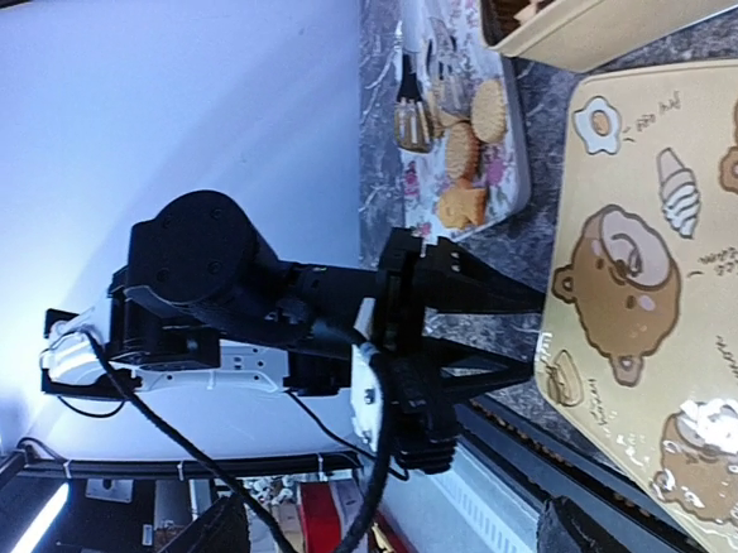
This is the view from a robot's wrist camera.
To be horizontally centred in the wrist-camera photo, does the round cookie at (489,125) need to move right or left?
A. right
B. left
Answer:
B. left
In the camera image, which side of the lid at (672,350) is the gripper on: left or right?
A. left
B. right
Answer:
A. left
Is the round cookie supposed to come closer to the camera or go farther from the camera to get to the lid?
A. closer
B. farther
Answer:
A. closer
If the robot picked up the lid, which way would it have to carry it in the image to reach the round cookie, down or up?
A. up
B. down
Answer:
A. up
